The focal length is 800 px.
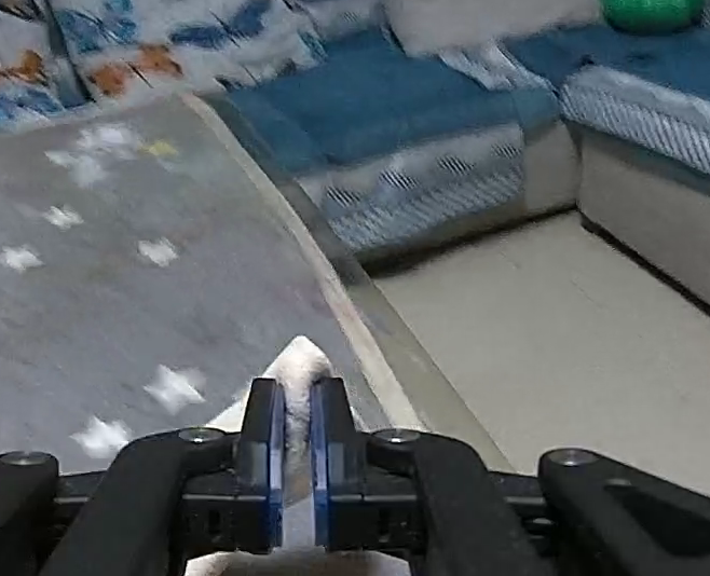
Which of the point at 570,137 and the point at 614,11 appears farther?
the point at 614,11

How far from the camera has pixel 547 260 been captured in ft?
5.628

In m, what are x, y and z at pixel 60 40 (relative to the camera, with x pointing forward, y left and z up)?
(1.830, 0.732, 0.611)

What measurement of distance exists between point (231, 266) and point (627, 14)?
1.818 m

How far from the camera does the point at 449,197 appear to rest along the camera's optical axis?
66.21 inches

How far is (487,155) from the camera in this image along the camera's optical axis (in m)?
1.676

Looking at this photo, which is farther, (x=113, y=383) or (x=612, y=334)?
(x=612, y=334)

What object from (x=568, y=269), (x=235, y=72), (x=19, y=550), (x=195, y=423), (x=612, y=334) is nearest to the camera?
(x=19, y=550)

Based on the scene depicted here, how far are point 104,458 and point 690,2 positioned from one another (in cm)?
200.0

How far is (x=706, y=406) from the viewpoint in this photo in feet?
4.152

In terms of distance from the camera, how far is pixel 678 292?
1550 millimetres

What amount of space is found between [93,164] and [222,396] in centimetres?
32.1

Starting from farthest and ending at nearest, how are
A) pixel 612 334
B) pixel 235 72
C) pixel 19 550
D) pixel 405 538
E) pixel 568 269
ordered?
pixel 235 72 > pixel 568 269 > pixel 612 334 > pixel 405 538 > pixel 19 550

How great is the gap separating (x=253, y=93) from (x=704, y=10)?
3.950 ft

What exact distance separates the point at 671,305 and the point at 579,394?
34.1 cm

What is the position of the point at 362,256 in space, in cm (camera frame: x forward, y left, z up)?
(165.7, -1.5, 6.6)

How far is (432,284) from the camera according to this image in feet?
5.513

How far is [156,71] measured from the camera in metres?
1.843

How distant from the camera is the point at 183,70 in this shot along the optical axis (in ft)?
6.143

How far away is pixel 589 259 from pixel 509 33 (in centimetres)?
68.9

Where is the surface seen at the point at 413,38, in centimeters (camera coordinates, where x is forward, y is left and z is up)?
(203.5, -16.1, 65.5)

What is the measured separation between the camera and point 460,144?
5.384 feet

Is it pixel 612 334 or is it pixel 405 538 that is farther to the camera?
pixel 612 334
